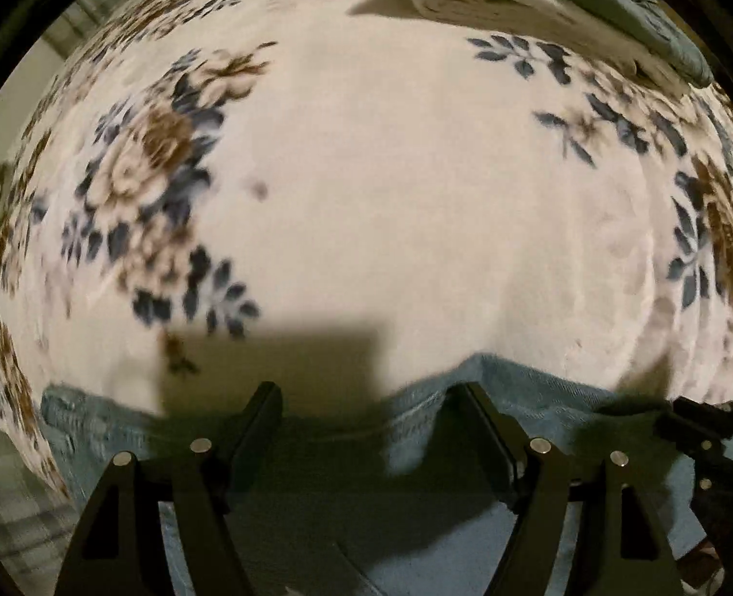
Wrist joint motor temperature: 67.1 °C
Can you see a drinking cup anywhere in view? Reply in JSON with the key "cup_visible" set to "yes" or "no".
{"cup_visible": "no"}
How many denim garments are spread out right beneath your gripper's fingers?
There is one denim garment beneath my gripper's fingers.
Estimate depth: the jeans at (535, 403). Use cm.
12.7 cm
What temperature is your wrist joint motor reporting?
My wrist joint motor is reporting 67.1 °C.
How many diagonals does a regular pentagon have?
A regular pentagon has five diagonals.
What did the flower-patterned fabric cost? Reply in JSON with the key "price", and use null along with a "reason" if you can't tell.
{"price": null, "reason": "The price of the fabric can't be told from the photo."}
